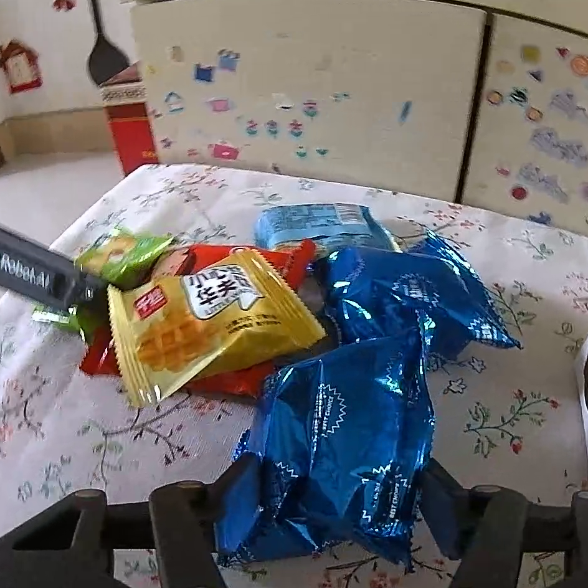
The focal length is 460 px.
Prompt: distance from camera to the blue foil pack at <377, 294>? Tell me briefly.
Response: The range from the camera to the blue foil pack at <377, 294> is 7.8 in.

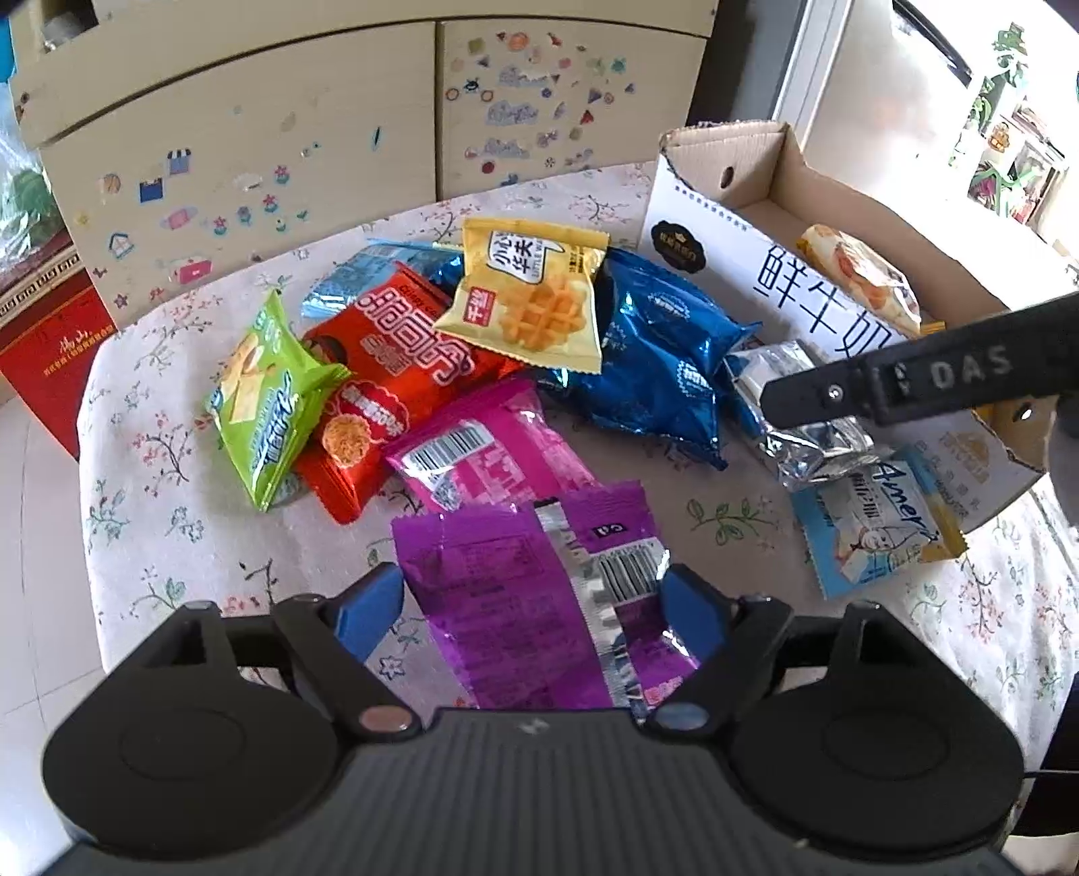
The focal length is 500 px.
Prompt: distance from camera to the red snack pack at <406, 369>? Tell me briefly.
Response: The range from the camera to the red snack pack at <406, 369> is 7.7 in.

